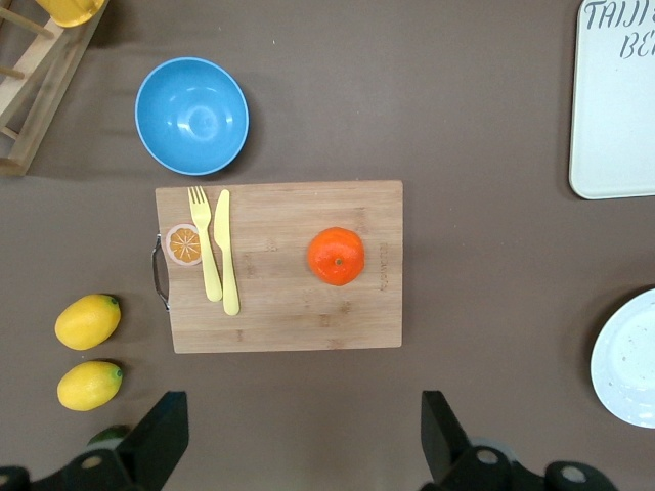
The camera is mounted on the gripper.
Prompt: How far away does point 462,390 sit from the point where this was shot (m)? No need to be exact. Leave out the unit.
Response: 0.60

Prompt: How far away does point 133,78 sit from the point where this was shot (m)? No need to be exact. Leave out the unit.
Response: 0.51

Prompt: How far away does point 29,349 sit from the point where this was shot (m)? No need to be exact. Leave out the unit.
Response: 0.58

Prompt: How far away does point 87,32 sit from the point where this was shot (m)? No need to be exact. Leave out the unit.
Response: 0.49

